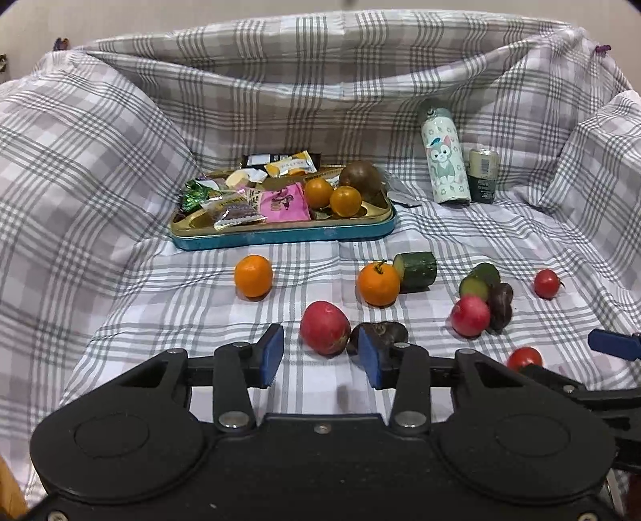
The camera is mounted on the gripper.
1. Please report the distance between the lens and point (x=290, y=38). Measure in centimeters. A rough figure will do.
Close to 36 centimeters.
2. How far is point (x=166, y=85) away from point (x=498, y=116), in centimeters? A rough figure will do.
Best guess: 59 centimeters.
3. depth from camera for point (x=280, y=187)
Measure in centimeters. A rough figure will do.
It's about 41 centimeters away.
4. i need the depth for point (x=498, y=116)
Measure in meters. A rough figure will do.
Its depth is about 0.43 meters.
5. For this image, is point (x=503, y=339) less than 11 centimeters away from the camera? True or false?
false
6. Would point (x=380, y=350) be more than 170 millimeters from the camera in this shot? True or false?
false
